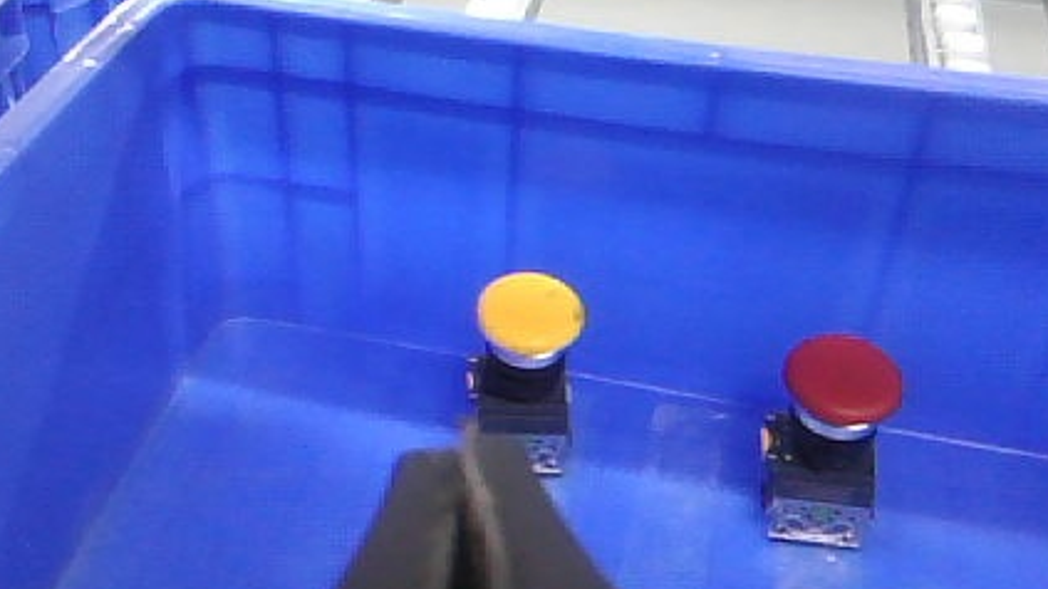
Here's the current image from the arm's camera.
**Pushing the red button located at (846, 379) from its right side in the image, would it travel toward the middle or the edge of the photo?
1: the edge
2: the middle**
2: the middle

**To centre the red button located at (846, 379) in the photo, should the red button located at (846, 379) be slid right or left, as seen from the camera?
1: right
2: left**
2: left

